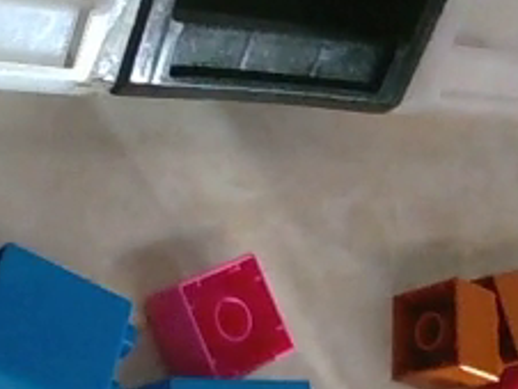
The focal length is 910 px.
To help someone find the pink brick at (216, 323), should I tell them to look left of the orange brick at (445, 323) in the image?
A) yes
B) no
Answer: A
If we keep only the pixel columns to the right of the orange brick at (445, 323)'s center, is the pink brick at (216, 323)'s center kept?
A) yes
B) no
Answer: B
